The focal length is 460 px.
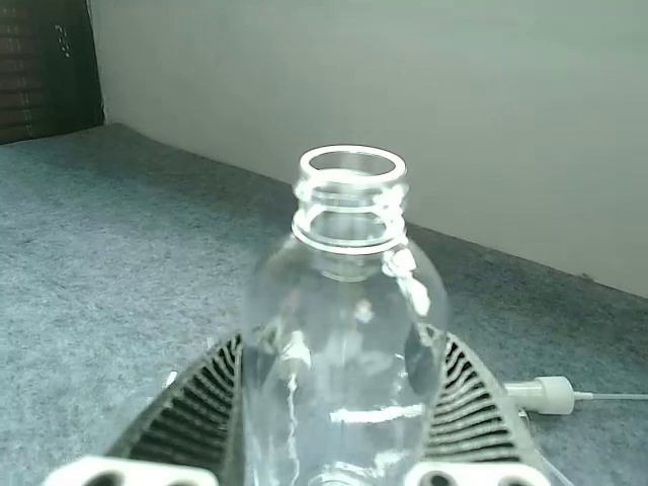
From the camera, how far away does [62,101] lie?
690mm

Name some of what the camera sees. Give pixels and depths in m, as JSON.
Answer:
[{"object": "uncapped bottle", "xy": [344, 304], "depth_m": 0.099}]

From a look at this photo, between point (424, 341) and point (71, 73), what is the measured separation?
77.2cm

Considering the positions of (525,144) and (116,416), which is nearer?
(116,416)

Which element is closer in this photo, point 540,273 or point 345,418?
point 345,418

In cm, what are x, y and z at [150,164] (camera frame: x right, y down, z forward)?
(-24.8, -10.5, 61.2)

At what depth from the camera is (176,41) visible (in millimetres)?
604

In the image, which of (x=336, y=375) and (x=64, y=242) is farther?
(x=64, y=242)

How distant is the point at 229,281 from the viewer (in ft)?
1.264

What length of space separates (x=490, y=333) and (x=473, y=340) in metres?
0.020

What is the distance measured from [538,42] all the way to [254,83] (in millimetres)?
324

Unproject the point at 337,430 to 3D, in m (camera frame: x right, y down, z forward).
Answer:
(0.000, 0.042, 0.102)

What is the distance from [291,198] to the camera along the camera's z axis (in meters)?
0.554

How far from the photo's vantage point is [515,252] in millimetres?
475

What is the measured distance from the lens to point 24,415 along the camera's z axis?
252mm

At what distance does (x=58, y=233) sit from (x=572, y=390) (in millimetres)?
445

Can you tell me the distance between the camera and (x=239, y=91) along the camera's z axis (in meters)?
0.583

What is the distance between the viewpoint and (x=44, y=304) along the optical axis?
338 millimetres
